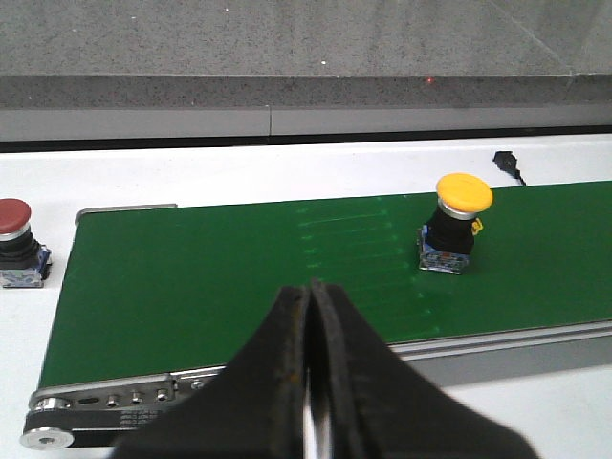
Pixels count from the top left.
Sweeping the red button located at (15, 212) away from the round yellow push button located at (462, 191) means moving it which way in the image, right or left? left
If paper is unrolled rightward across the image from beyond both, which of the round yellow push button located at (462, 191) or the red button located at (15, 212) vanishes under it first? the red button
